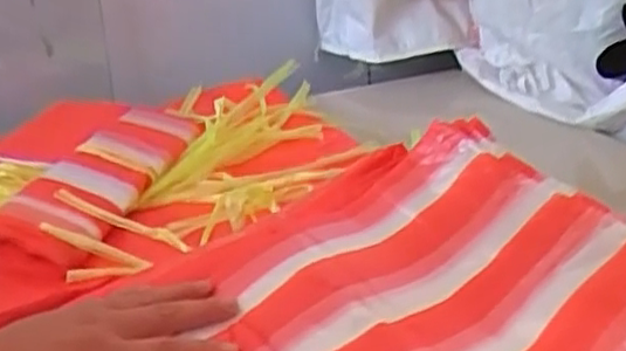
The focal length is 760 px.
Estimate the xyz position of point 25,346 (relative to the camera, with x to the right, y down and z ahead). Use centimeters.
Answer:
(-17.7, 10.6, 48.4)

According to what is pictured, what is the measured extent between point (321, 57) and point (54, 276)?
60.4 cm

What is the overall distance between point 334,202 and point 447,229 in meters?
0.105

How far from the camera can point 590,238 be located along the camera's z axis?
52.7cm

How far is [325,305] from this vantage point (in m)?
0.521

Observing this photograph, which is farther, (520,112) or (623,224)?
(520,112)

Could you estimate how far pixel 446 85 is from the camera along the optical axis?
1.188 metres

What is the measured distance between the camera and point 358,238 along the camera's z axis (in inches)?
23.46

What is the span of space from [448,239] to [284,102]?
0.430 meters

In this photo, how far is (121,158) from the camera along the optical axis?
2.846 feet

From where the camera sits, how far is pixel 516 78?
1.066m

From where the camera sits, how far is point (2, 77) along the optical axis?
108.0 cm

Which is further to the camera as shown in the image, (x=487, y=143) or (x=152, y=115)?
(x=152, y=115)

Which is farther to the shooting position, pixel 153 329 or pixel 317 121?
pixel 317 121

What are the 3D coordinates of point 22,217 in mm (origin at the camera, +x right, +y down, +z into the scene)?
(-263, 38, 716)

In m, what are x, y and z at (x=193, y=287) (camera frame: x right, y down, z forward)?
(-0.085, 0.080, 0.553)

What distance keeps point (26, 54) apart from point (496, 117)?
2.200 ft

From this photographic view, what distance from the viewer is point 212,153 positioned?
0.868 meters

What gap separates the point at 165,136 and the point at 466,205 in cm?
42.0

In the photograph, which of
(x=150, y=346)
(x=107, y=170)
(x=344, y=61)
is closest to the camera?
(x=150, y=346)

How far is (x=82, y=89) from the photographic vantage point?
110.0 centimetres

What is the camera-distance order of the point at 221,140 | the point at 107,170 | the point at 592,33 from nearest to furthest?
the point at 107,170, the point at 221,140, the point at 592,33

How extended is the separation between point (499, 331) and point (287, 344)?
140 mm
